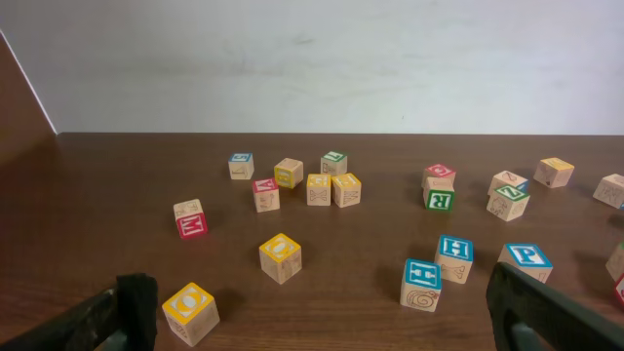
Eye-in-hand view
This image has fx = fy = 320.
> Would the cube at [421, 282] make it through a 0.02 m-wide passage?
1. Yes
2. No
2
